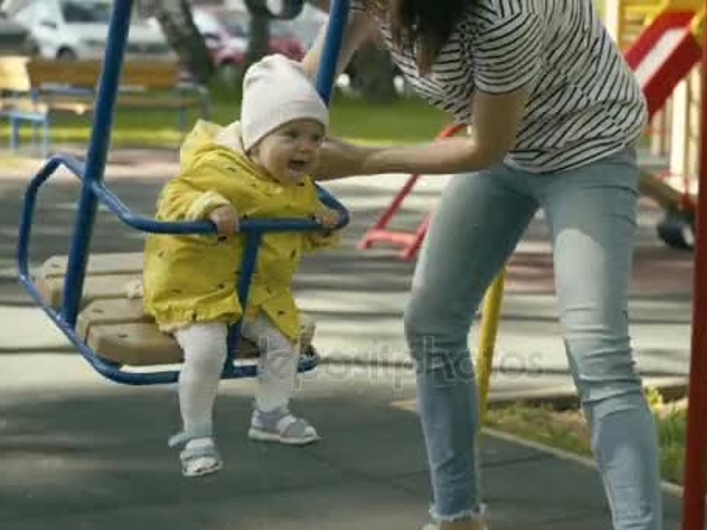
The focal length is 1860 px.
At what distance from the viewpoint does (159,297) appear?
13.8ft

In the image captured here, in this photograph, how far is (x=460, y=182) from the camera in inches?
165

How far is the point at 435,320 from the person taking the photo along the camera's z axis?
13.7 feet

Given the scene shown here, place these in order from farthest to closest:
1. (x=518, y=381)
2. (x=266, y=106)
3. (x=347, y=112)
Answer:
(x=347, y=112)
(x=518, y=381)
(x=266, y=106)

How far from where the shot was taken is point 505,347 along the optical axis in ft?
25.2

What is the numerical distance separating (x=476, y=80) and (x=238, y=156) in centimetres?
66

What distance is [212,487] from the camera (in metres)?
5.19

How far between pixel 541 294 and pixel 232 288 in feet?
17.0

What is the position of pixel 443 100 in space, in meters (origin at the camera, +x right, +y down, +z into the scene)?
(0.19, -0.35, 3.95)

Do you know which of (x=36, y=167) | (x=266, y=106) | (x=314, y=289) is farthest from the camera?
(x=36, y=167)

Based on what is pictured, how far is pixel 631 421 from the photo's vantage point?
3.84 m

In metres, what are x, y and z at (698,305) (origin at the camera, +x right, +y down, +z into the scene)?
(0.78, 0.09, 4.17)

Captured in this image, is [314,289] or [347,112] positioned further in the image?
[347,112]

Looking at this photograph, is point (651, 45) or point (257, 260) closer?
point (257, 260)

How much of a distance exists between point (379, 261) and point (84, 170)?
246 inches

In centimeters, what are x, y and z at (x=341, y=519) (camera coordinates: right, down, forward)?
(-3, 67, 486)

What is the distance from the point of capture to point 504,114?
12.2 feet

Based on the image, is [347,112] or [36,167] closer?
[36,167]

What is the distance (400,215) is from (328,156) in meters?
8.69

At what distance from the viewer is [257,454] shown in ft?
18.3

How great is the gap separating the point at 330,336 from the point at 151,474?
2611 mm

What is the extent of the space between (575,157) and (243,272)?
2.49ft

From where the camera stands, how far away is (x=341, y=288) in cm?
928
